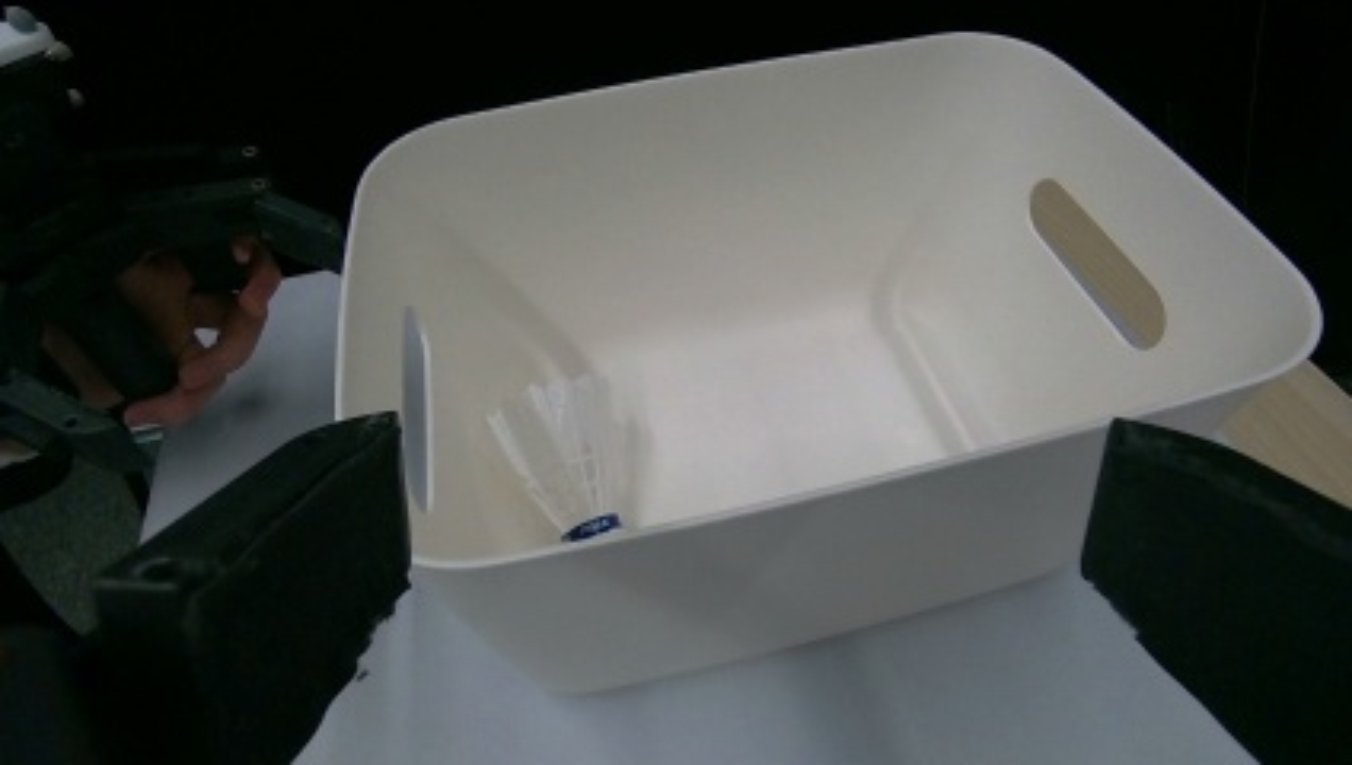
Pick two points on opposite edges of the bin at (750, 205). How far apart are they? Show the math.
True size: about 22.0 cm
Edge pixels: (762, 61), (884, 618)
Size in the image = sqrt((884 - 762)^2 + (618 - 61)^2) = 570 px
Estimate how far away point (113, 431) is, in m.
0.19
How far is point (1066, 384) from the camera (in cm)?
29.4
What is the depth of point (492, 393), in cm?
30.8
